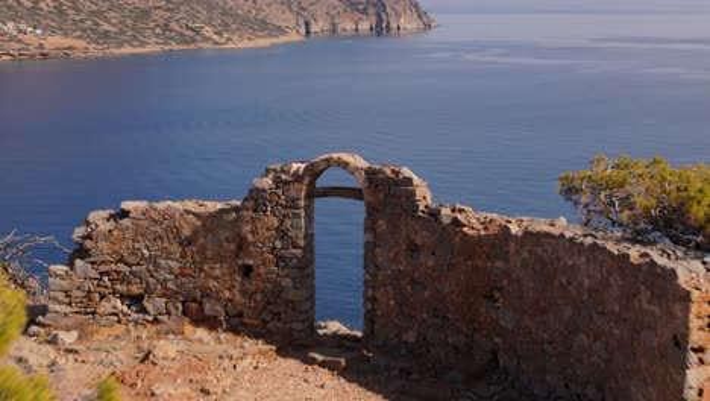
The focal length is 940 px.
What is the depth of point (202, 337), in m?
14.938
